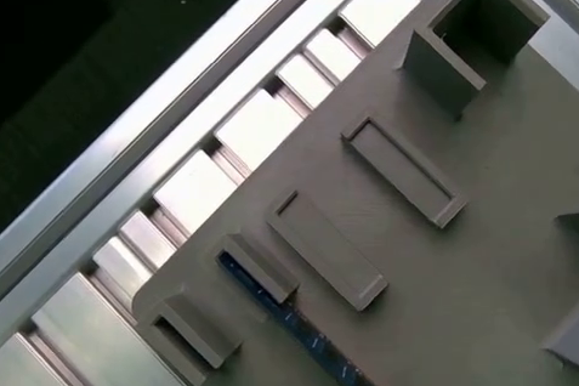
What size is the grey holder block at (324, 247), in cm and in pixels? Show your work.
Actual size ≈ 5.6 cm
Edges: (277, 200), (374, 297)
Apparent size = sqrt((374 - 277)^2 + (297 - 200)^2) = 137 px
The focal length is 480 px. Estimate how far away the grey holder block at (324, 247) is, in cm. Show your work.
Depth = focal length * actual size / apparent size = 480 * 5.6 / 137 = 19.6 cm
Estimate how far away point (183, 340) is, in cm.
19.2
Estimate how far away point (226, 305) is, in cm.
21.0
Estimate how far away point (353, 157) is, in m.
0.210
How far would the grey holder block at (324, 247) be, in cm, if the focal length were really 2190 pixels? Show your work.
Depth = focal length * actual size / apparent size = 2190 * 5.6 / 137 = 89.5 cm
